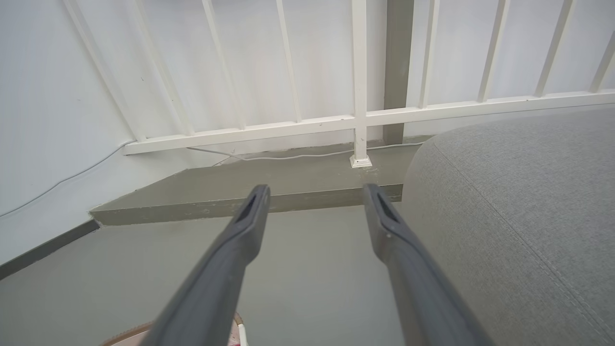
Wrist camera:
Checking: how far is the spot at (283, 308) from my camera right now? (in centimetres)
Close to 53 cm.
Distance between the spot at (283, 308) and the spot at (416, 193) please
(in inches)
15 in
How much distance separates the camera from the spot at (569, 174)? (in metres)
It's roughly 0.27 m from the lens.
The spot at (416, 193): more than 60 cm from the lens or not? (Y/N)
N
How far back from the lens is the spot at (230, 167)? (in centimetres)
Close to 97 cm.
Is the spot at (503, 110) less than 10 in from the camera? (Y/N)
N
